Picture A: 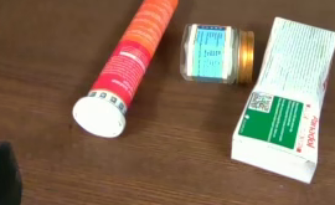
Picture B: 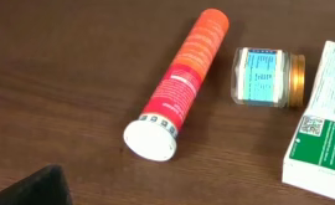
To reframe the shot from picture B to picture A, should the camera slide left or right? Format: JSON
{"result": "right"}

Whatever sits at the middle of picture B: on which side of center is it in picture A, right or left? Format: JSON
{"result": "left"}

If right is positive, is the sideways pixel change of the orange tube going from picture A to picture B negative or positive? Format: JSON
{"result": "positive"}

